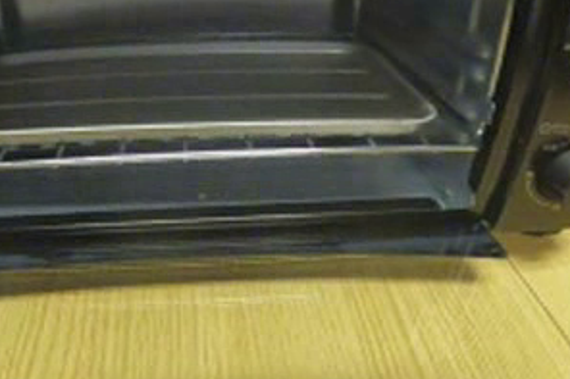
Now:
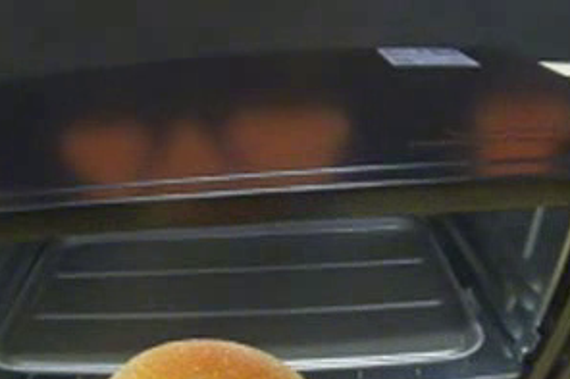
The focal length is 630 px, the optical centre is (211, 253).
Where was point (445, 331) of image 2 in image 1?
[394, 111]
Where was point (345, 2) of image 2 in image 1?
out of view
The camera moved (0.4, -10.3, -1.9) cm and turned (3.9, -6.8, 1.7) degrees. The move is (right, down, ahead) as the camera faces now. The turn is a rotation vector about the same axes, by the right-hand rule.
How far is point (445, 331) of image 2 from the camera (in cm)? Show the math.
Same point in image 1: (394, 111)
Lens distortion: too large to triangulate
Estimated depth: about 31.1 cm
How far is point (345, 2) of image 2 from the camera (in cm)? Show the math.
Same point in image 1: out of view, so can't triangulate
Estimated depth: about 77.3 cm
